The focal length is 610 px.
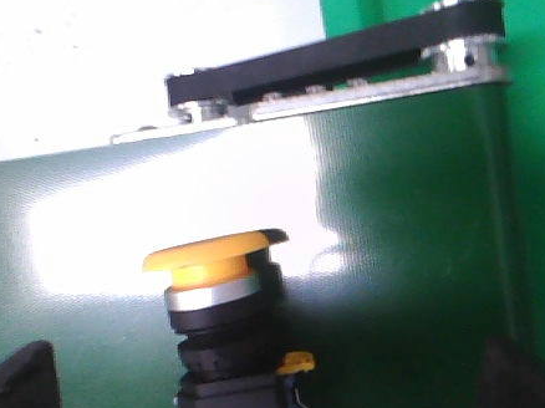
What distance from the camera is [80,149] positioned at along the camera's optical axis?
8.03 inches

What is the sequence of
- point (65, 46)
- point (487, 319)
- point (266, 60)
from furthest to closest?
point (65, 46)
point (266, 60)
point (487, 319)

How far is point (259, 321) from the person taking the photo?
0.18 metres

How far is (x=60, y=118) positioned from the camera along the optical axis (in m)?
0.28

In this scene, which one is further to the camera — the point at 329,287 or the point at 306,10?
the point at 306,10

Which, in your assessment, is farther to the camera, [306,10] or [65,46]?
[65,46]

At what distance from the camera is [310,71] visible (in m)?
0.20

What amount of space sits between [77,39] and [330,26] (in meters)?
0.12

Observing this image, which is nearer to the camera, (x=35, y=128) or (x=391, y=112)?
(x=391, y=112)

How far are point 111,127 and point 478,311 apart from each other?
0.576 ft

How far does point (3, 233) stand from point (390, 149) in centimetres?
13.2

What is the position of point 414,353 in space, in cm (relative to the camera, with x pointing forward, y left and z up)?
(18.7, -4.3, -4.6)

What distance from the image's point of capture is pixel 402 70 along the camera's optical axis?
0.20 metres

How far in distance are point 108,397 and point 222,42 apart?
5.98 inches

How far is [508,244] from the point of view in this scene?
0.18 m

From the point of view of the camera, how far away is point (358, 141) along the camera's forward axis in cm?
18.9

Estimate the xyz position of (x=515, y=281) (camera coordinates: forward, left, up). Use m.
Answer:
(0.184, -0.073, -0.023)

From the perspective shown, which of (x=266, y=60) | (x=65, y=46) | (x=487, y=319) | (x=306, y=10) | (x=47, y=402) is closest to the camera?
(x=47, y=402)

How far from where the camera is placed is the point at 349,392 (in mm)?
190

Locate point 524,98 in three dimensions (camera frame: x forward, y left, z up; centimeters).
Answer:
(24.8, -10.1, 4.2)

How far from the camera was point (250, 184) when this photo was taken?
7.66 inches

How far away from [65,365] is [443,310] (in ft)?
0.41

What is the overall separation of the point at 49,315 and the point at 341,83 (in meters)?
0.12
